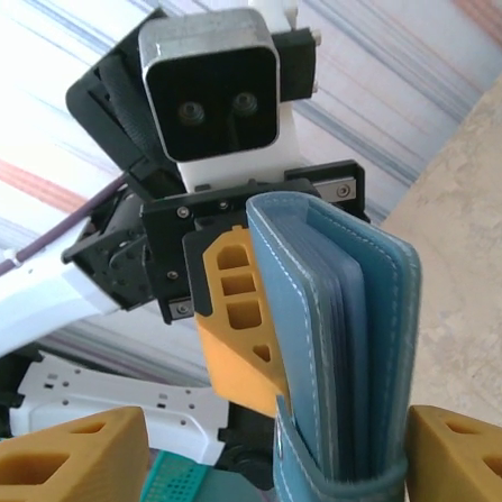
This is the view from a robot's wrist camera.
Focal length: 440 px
(1) Estimate the left/right move needed to align the gripper with the card holder at (318, 499). Report lengths in m.
Solution: 0.008 meters right
(2) What's the depth to the card holder at (318, 499)?
A: 0.152 meters
B: 0.085 meters
Solution: B
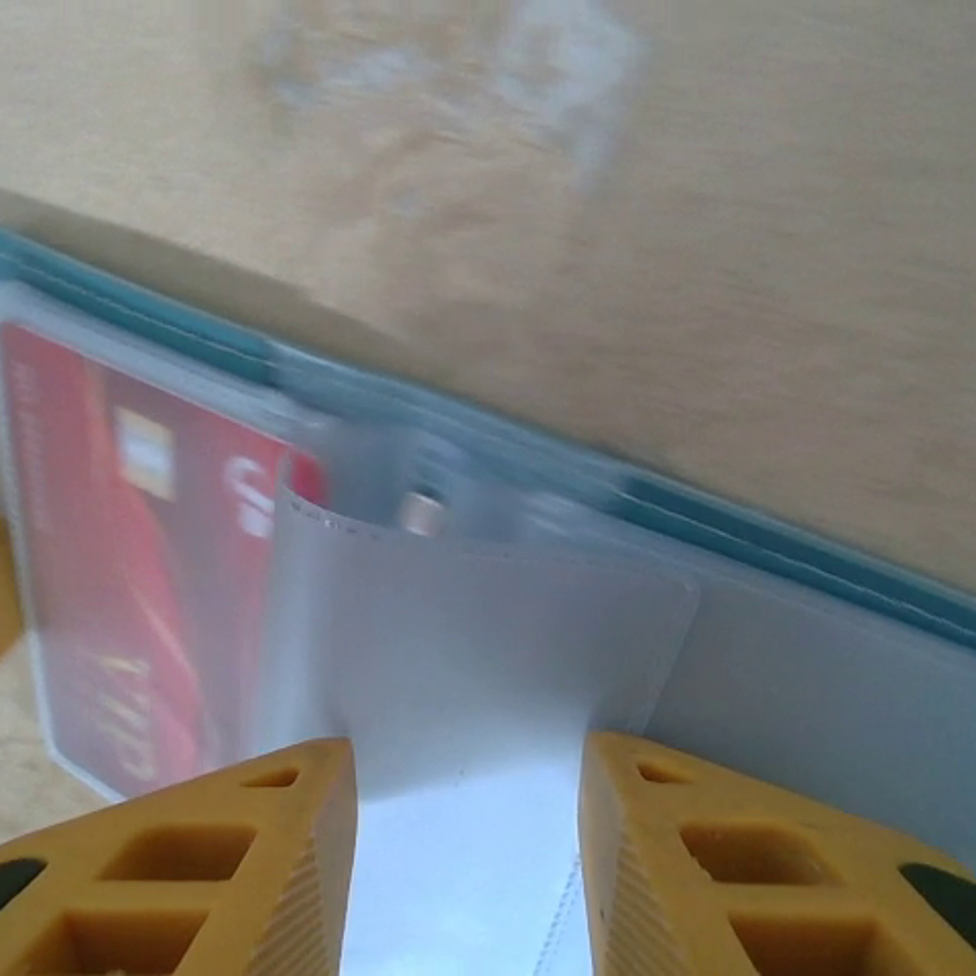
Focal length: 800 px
(3) Estimate the left/right move needed to align the gripper with the red credit card at (147, 489).
A: 0.042 meters left
B: 0.042 meters right
Solution: A
(4) What's the depth to the red credit card at (147, 489)?
A: 0.067 meters
B: 0.104 meters
Solution: B
